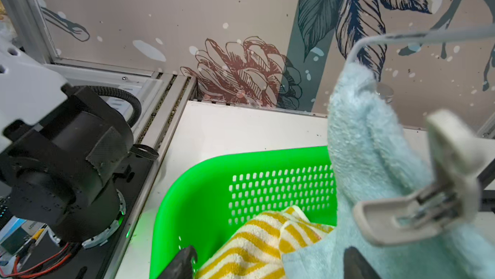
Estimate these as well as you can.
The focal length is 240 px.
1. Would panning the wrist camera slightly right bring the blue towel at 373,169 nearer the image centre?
yes
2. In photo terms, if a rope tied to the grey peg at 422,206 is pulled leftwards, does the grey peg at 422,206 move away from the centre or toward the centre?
toward the centre
